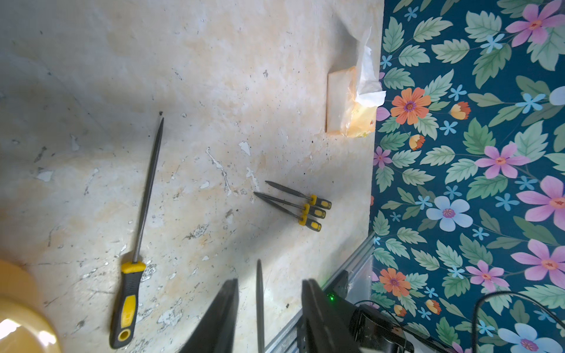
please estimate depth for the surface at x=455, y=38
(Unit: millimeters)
444 mm

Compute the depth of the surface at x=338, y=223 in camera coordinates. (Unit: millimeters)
445 mm

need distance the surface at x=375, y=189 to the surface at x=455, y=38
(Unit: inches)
15.4 in

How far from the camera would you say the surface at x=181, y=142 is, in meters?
0.186 m

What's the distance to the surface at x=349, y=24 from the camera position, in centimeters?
38.1 cm

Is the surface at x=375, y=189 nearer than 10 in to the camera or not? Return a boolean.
False

